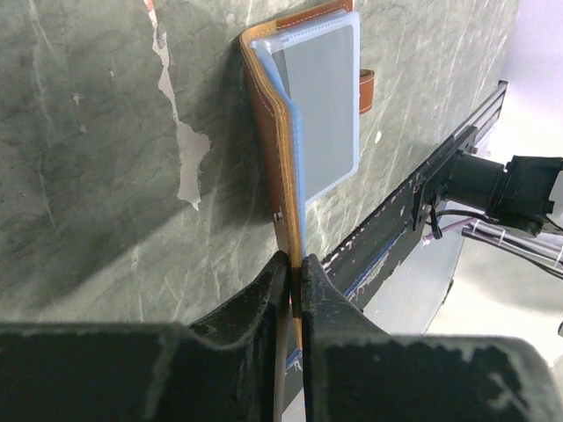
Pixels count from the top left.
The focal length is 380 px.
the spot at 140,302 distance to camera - 0.16 m
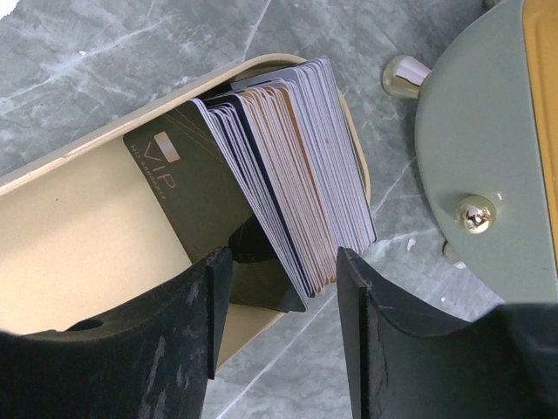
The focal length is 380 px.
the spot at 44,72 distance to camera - 0.14 m
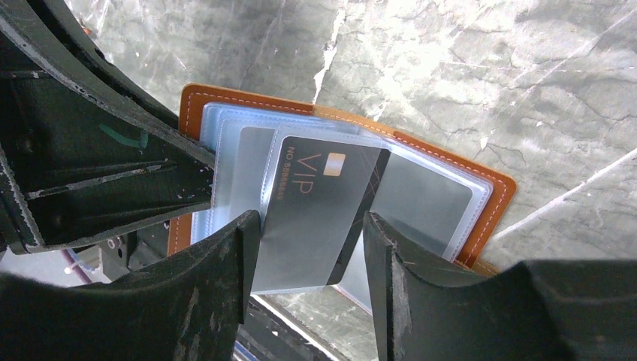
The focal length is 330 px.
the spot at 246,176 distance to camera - 0.14 m
